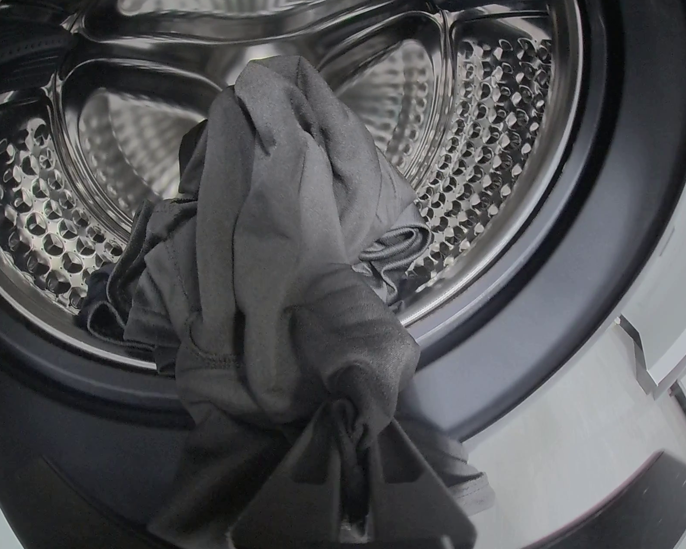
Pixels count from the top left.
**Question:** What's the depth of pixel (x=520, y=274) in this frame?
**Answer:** around 110 mm

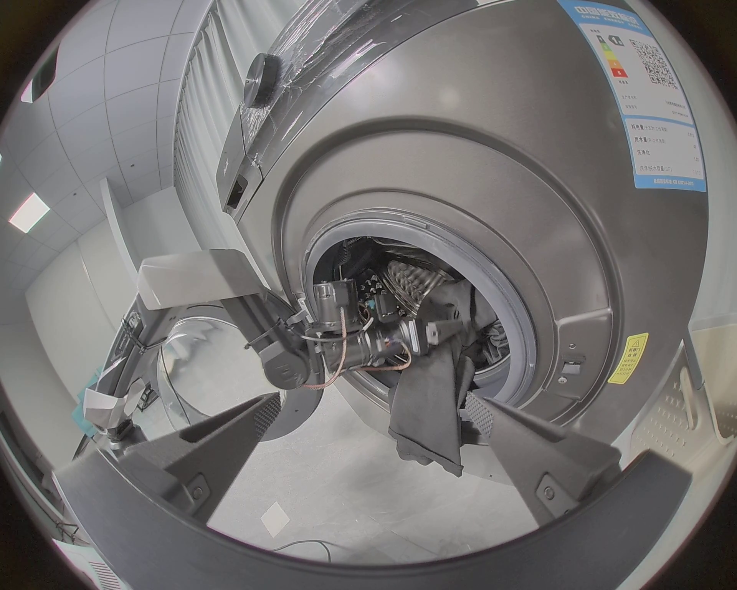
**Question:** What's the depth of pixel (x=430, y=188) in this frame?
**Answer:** around 124 mm

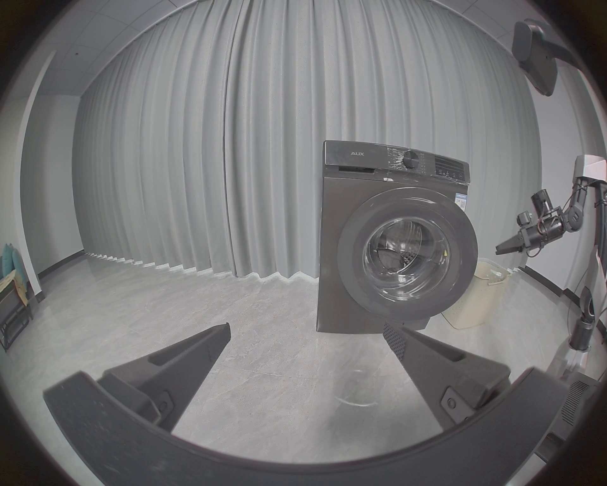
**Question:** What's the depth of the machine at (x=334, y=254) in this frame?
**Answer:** around 607 mm

